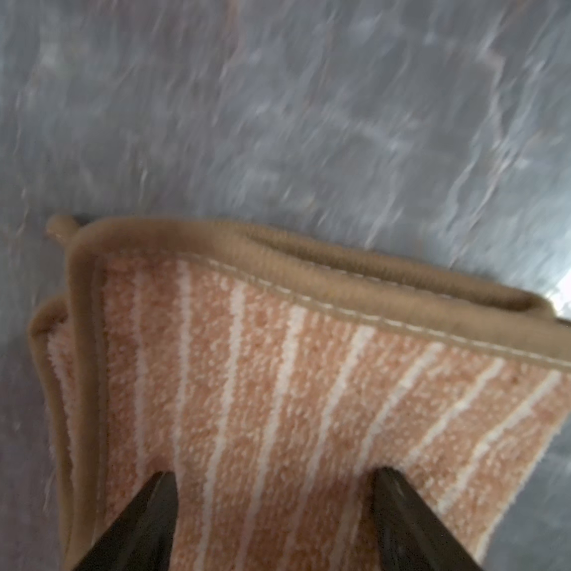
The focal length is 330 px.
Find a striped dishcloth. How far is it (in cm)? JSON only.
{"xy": [317, 413], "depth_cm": 9.1}
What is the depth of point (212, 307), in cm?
9.1
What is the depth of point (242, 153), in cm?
9.2
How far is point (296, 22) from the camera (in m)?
0.082
